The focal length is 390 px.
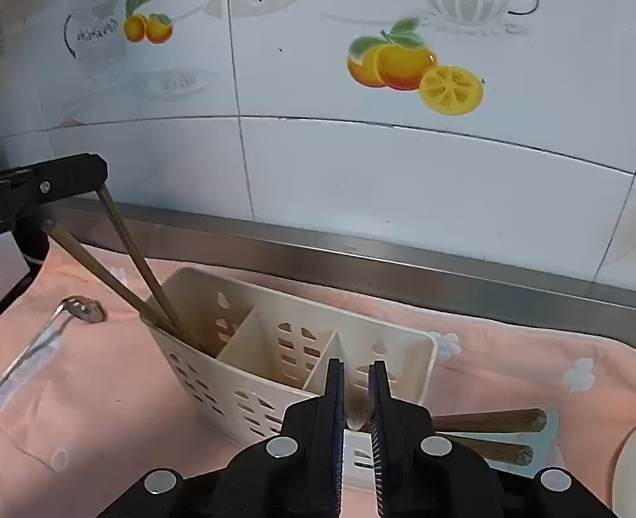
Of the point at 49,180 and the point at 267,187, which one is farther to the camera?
the point at 267,187

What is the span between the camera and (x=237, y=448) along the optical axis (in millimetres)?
311

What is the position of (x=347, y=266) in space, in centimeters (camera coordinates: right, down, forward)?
(2.6, 0.7, 34.6)

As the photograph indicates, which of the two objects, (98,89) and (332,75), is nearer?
(332,75)

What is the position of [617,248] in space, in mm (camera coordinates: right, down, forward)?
(250, -11, 258)

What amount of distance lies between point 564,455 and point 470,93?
31.9 cm

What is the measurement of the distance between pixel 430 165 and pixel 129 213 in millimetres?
345

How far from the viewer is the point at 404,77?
253mm

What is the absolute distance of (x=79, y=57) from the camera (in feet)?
1.10

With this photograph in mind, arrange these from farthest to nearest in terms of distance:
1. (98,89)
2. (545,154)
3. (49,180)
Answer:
1. (98,89)
2. (545,154)
3. (49,180)

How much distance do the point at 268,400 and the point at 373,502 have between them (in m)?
0.14

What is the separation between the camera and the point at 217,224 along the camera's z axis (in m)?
0.39

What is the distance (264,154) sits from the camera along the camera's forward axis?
0.34m

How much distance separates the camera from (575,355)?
296 millimetres

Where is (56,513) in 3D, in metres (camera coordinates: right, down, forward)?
(-0.252, 0.230, 0.244)

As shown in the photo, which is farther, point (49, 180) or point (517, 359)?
point (517, 359)

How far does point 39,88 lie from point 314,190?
404 millimetres

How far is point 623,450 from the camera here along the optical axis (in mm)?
231

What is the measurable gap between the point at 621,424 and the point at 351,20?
42.5cm

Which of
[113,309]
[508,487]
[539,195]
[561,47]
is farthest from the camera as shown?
[113,309]

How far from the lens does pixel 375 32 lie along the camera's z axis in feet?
0.79

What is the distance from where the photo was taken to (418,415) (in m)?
0.09

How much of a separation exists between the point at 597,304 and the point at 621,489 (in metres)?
0.17
